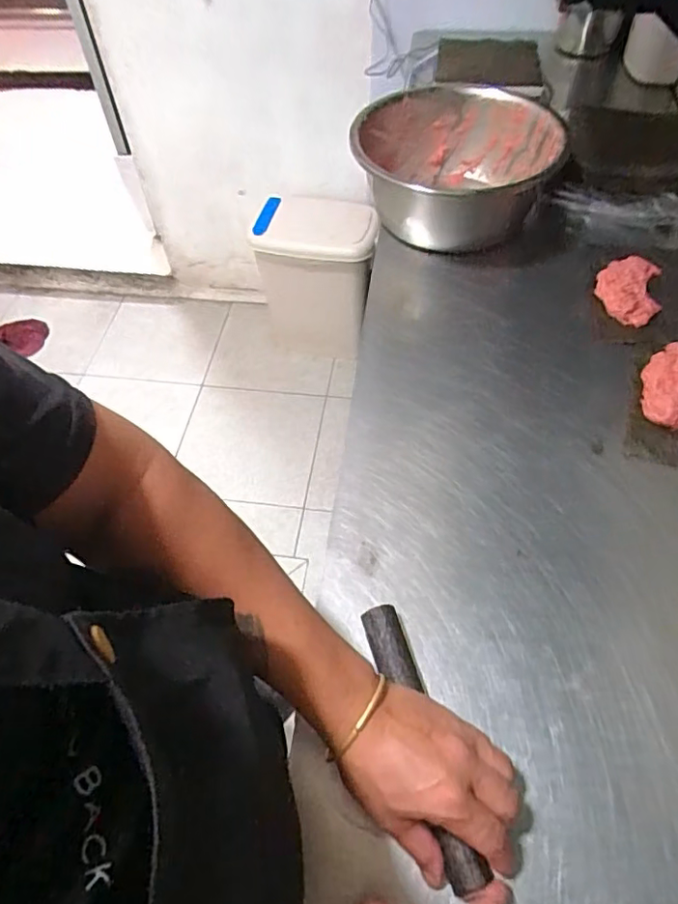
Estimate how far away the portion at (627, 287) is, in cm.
73.7
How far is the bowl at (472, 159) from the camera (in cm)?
84.7
